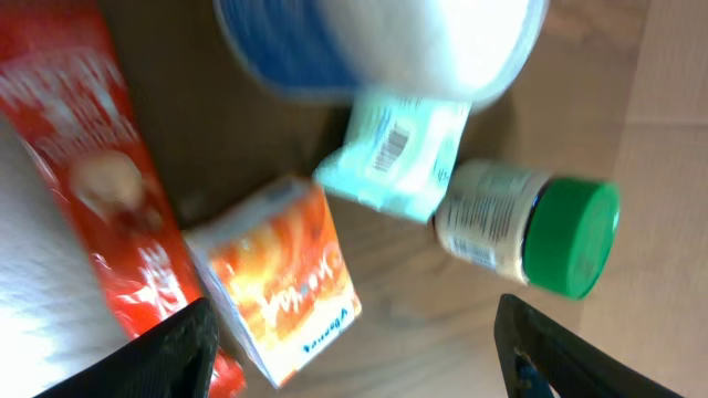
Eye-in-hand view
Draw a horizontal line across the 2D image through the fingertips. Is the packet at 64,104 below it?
no
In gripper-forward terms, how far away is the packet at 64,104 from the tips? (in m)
0.026 meters
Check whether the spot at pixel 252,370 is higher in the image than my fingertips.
no
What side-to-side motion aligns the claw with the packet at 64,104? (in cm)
left by 7.8 centimeters
